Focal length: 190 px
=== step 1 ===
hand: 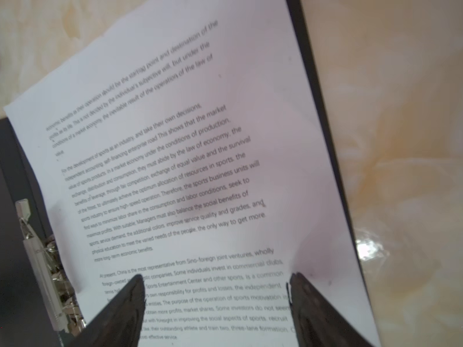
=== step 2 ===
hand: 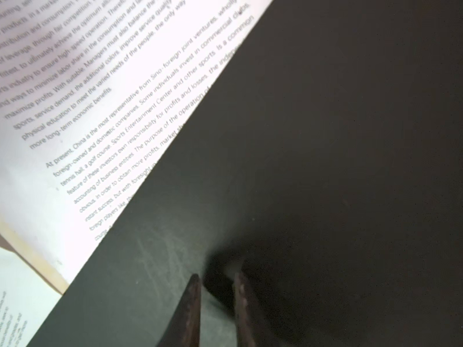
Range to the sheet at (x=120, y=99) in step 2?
10.4 cm
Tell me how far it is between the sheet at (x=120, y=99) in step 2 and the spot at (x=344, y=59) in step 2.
11.0 cm
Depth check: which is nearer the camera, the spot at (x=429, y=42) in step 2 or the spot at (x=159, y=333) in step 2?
The spot at (x=429, y=42) in step 2
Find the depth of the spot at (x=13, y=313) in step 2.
12.6 cm
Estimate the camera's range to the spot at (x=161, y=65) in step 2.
9.9 cm
